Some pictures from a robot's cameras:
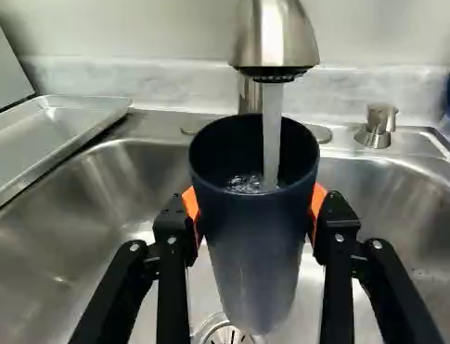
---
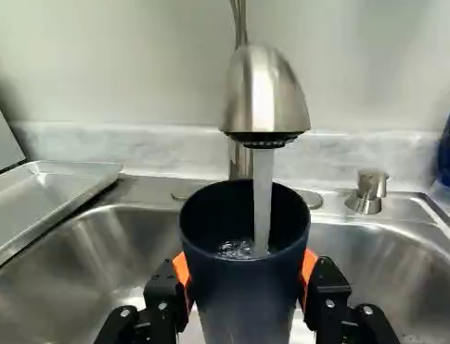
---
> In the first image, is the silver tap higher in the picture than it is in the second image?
yes
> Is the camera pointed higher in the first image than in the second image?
no
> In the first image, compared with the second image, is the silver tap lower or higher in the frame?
higher
